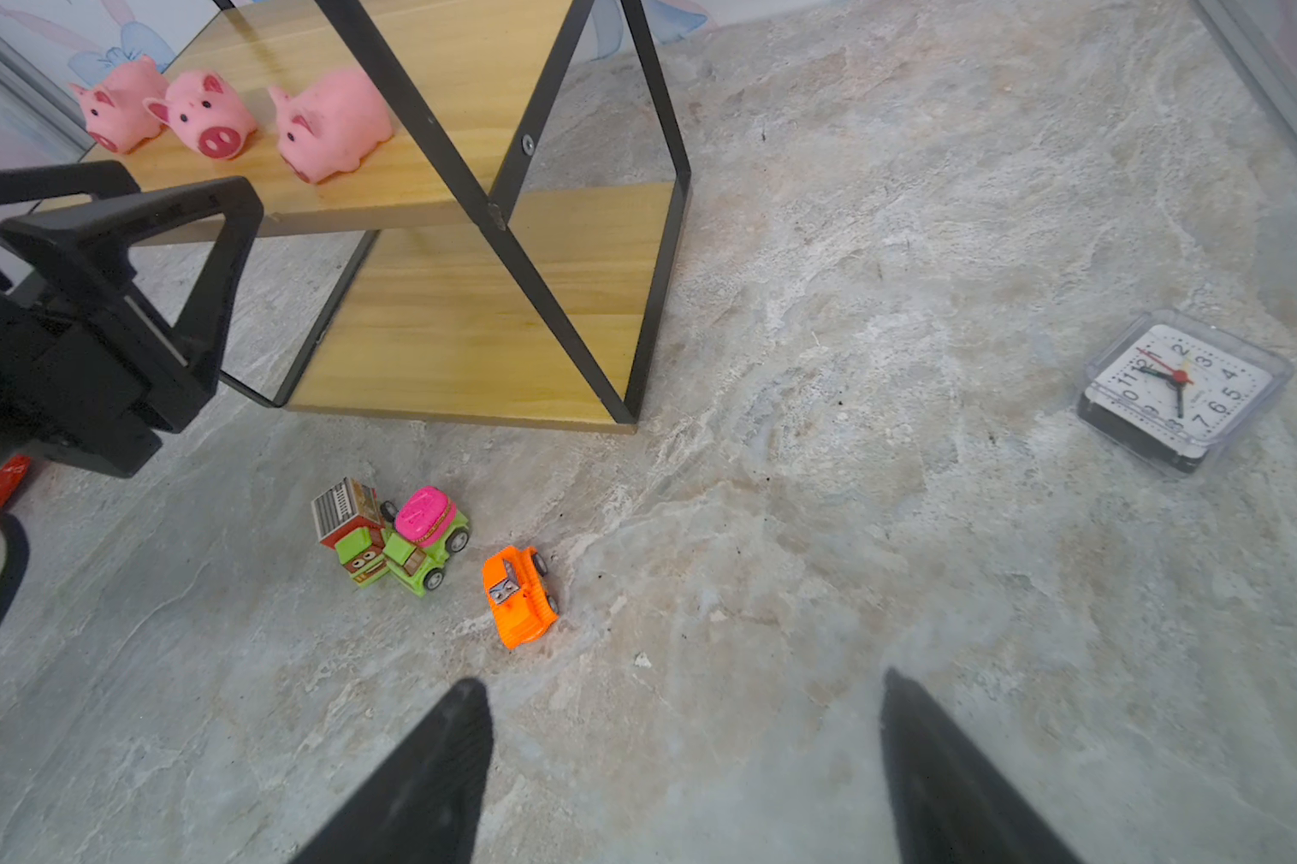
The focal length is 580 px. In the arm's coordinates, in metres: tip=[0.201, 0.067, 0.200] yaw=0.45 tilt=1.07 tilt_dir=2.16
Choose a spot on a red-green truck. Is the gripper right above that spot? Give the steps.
Red-green truck: at (352, 530)
Going straight down, the gripper lands at: (788, 758)
Offset right in the image ≈ -0.234 m
Offset up in the image ≈ 0.108 m
Image right, in the arm's axes = (cos(yaw), sin(yaw)) = (cos(0.45), sin(0.45)) = (0.900, 0.435)
Image up, in the arm's axes = (-sin(yaw), cos(yaw)) = (-0.435, 0.900)
Move = offset right × image right + offset up × image up = -0.234 × (0.900, 0.435) + 0.108 × (-0.435, 0.900) = (-0.258, -0.005) m
Target = tip + move = (0.201, 0.067) + (-0.258, -0.005) = (-0.057, 0.062) m
Length of the move = √((-0.258)² + (-0.005)²) = 0.258 m
Lined up (within 0.02 m)? 0.258 ≥ 0.02, so no
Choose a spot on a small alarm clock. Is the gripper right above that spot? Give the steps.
Small alarm clock: at (1181, 389)
Going straight down, the gripper lands at: (788, 758)
Offset right in the image ≈ 0.195 m
Offset up in the image ≈ 0.130 m
Image right, in the arm's axes = (cos(yaw), sin(yaw)) = (cos(0.45), sin(0.45)) = (0.900, 0.435)
Image up, in the arm's axes = (-sin(yaw), cos(yaw)) = (-0.435, 0.900)
Move = offset right × image right + offset up × image up = 0.195 × (0.900, 0.435) + 0.130 × (-0.435, 0.900) = (0.119, 0.202) m
Target = tip + move = (0.201, 0.067) + (0.119, 0.202) = (0.320, 0.269) m
Length of the move = √(0.119² + 0.202²) = 0.234 m
Lined up (within 0.02 m)? 0.234 ≥ 0.02, so no
